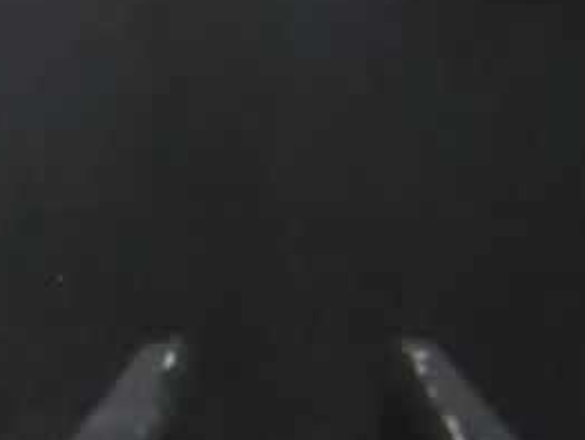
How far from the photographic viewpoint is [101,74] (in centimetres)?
46.8

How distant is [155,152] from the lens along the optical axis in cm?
43.9

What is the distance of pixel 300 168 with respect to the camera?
0.434 metres

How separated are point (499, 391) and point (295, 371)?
2.65 inches

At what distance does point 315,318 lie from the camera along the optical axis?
0.389m

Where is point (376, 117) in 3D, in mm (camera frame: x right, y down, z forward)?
(35, -42, 451)

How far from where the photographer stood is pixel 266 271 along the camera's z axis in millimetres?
402

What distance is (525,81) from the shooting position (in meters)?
0.464

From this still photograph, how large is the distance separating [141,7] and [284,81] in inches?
3.24

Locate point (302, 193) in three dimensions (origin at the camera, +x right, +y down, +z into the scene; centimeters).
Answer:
(0.4, -1.0, 42.6)

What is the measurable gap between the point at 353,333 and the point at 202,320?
5.3cm

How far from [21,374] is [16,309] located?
1.06 inches

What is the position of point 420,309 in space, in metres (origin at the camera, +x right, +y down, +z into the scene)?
(0.045, 0.031, 0.392)

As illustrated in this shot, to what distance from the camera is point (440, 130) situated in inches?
17.57

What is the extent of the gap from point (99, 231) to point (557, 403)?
0.174m

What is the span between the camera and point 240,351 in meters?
0.381

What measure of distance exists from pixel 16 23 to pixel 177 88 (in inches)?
3.45

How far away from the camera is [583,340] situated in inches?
15.12
